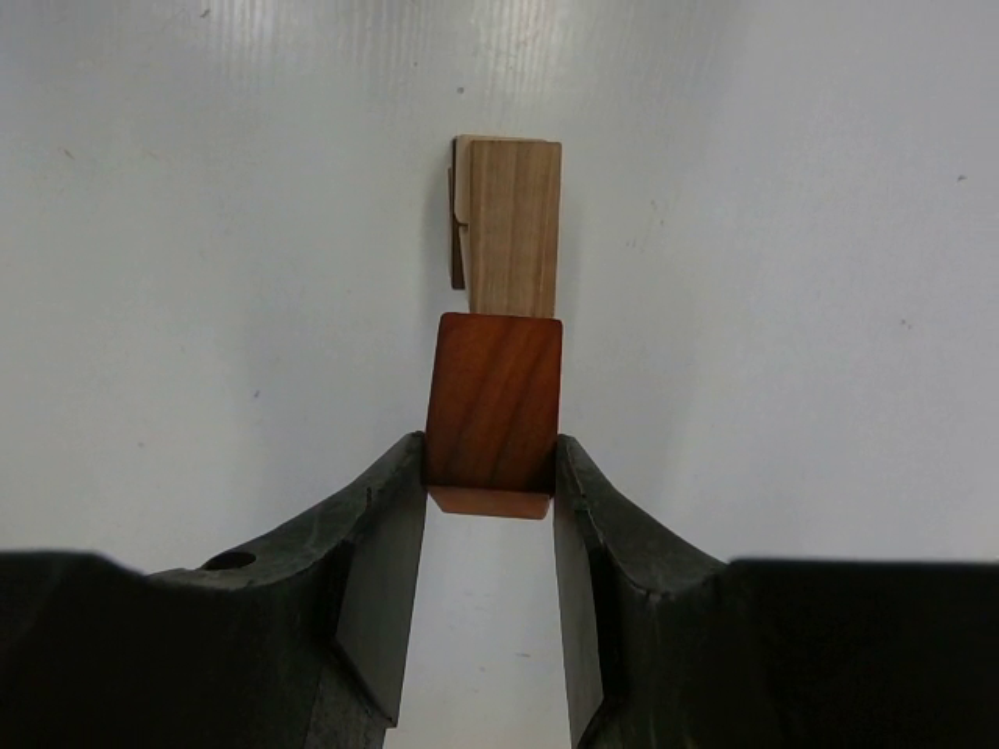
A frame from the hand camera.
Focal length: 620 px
Prompt: What gripper opening do I need for the reddish-brown block at pixel x=497, y=365? (Unit: mm)
Response: 30 millimetres

Prompt: Tell me how long the reddish-brown block at pixel x=497, y=365 is, end to end. (Unit: mm)
Response: 48 millimetres

Prompt: How far away does the reddish-brown block at pixel x=497, y=365 sit from the point where this was shot? (Unit: mm)
Response: 141 millimetres

